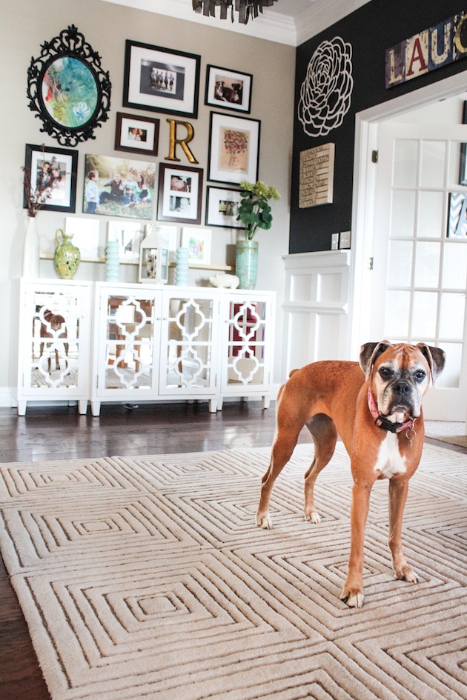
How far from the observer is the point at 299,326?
4.85 m

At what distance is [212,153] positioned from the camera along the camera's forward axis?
4629 millimetres

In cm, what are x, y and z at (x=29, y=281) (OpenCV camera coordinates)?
(-122, -41, 373)

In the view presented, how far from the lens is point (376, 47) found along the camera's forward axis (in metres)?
4.02

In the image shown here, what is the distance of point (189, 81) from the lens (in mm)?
4516

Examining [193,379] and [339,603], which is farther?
[193,379]

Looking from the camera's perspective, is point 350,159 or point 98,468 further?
point 350,159

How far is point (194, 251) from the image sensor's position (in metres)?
4.61

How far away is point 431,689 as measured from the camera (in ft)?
3.82

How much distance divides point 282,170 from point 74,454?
3030mm

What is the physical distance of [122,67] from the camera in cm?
431

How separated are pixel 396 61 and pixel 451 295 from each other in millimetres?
1554

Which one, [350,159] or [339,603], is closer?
[339,603]

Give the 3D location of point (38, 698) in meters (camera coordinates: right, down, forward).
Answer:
(-0.34, 0.62, 1.10)

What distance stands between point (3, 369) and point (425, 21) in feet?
11.0

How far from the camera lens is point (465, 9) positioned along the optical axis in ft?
10.8

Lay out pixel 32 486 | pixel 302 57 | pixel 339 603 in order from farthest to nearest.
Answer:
pixel 302 57, pixel 32 486, pixel 339 603

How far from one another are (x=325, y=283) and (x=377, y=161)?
0.90 metres

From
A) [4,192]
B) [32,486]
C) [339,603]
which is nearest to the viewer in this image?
[339,603]

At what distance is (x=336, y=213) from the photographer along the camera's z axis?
14.6 ft

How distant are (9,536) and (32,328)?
83.9 inches

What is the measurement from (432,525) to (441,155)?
3008 mm

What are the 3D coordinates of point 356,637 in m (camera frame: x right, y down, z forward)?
(0.26, 0.62, 1.34)
